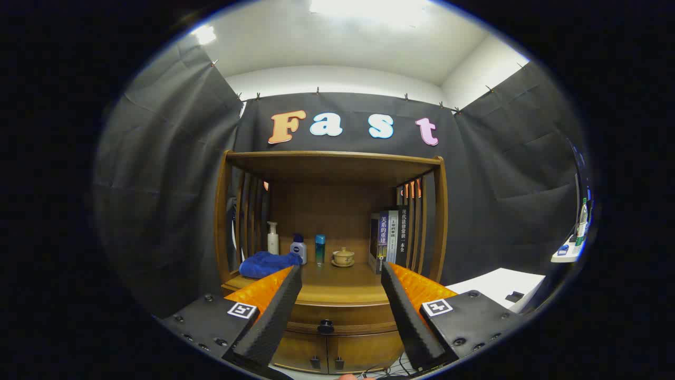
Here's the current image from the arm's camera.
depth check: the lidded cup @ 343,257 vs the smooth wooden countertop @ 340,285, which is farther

The lidded cup

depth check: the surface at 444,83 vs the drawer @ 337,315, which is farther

The surface at 444,83

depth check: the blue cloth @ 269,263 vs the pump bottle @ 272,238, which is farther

The pump bottle

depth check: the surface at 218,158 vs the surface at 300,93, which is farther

The surface at 300,93

